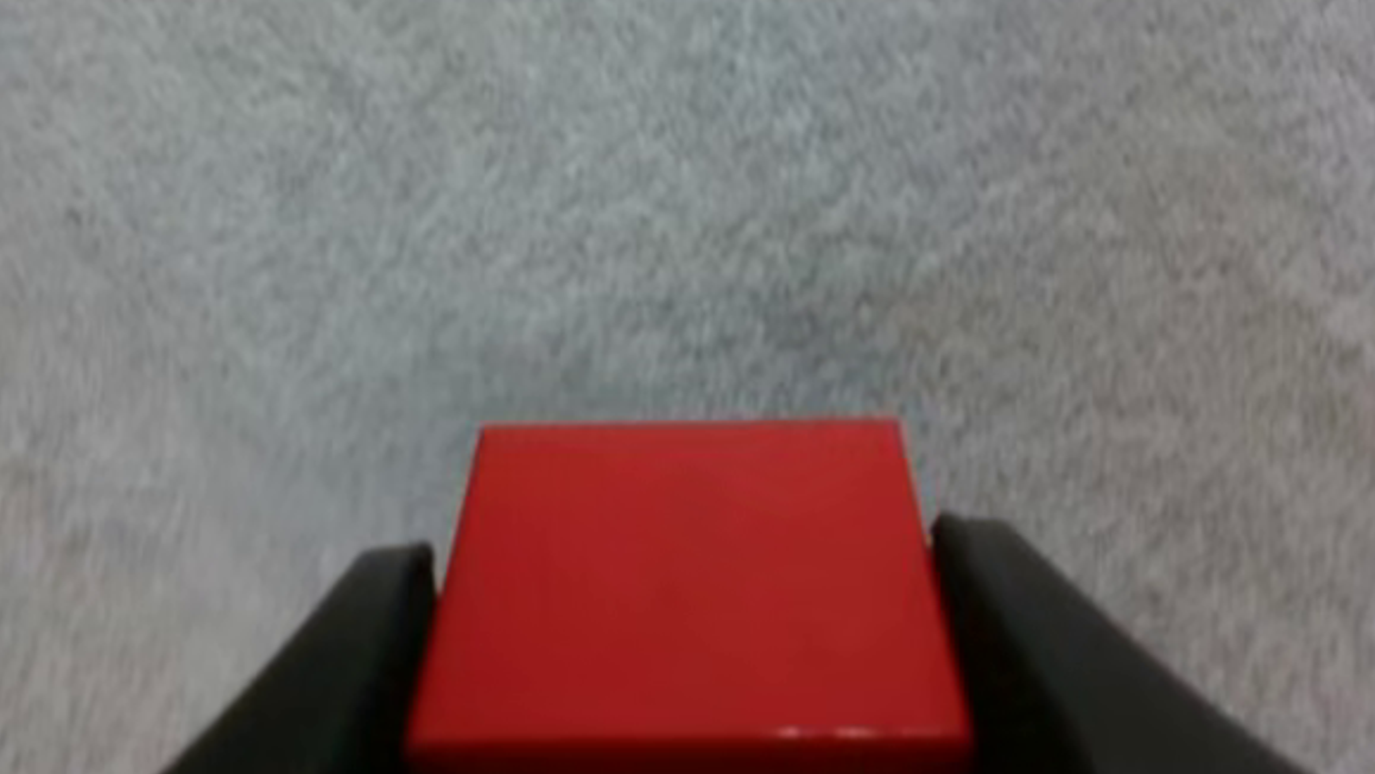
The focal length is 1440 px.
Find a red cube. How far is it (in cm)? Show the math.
Position in the image: (692, 637)
Opposite edges: (433, 629), (946, 629)
Apparent span = 946 - 433 = 513 px
Real span ≈ 3.8 cm
Distance from the camera = focal length * real span / apparent span = 1440 * 3.8 / 513 = 10.7 cm
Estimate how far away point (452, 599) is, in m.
0.111
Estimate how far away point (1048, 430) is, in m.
0.237
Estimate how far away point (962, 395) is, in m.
0.240
